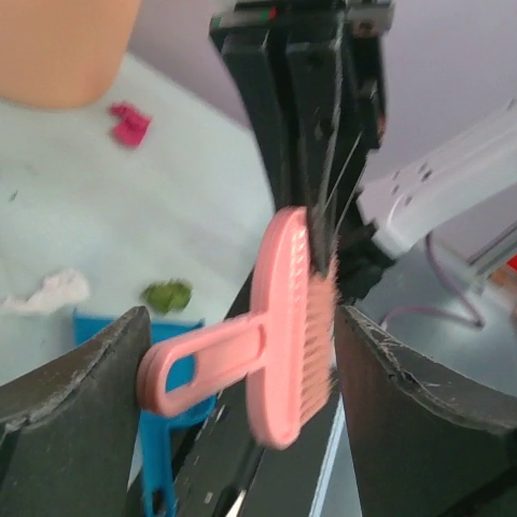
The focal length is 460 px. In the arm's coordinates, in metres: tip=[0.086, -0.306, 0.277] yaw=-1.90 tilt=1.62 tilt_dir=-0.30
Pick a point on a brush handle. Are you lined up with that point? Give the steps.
Brush handle: pixel (224, 347)
Spot straight below the gripper: (223, 344)
Offset right in the image ≈ 0.002 m
Offset up in the image ≈ 0.002 m
Image right, in the arm's axes = (cos(yaw), sin(yaw)) = (cos(-1.90), sin(-1.90)) = (-0.323, -0.946)
Image up, in the arm's axes = (-sin(yaw), cos(yaw)) = (0.946, -0.323)
Move = offset right × image right + offset up × image up = 0.002 × (-0.323, -0.946) + 0.002 × (0.946, -0.323) = (0.001, -0.003) m
New position = tip + move = (0.086, -0.306) + (0.001, -0.003) = (0.087, -0.309) m
Distance to move = √(0.001² + (-0.003)²) = 0.003 m
Lined up (within 0.02 m)? 0.003 < 0.02, so yes
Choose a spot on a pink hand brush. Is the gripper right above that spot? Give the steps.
Pink hand brush: pixel (266, 347)
Spot straight below the gripper: (223, 344)
Offset right in the image ≈ 0.027 m
Offset up in the image ≈ 0.019 m
Image right, in the arm's axes = (cos(yaw), sin(yaw)) = (cos(-1.90), sin(-1.90)) = (-0.323, -0.946)
Image up, in the arm's axes = (-sin(yaw), cos(yaw)) = (0.946, -0.323)
Move = offset right × image right + offset up × image up = 0.027 × (-0.323, -0.946) + 0.019 × (0.946, -0.323) = (0.009, -0.032) m
New position = tip + move = (0.086, -0.306) + (0.009, -0.032) = (0.095, -0.338) m
Distance to move = √(0.009² + (-0.032)²) = 0.033 m
Lined up (within 0.02 m)? 0.033 ≥ 0.02, so no
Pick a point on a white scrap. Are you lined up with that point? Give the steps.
White scrap: pixel (63, 291)
Spot straight below the gripper: (223, 344)
Offset right in the image ≈ -0.067 m
Offset up in the image ≈ 0.176 m
Image right, in the arm's axes = (cos(yaw), sin(yaw)) = (cos(-1.90), sin(-1.90)) = (-0.323, -0.946)
Image up, in the arm's axes = (-sin(yaw), cos(yaw)) = (0.946, -0.323)
Move = offset right × image right + offset up × image up = -0.067 × (-0.323, -0.946) + 0.176 × (0.946, -0.323) = (0.188, 0.007) m
New position = tip + move = (0.086, -0.306) + (0.188, 0.007) = (0.274, -0.299) m
Distance to move = √(0.188² + 0.007²) = 0.188 m
Lined up (within 0.02 m)? 0.188 ≥ 0.02, so no
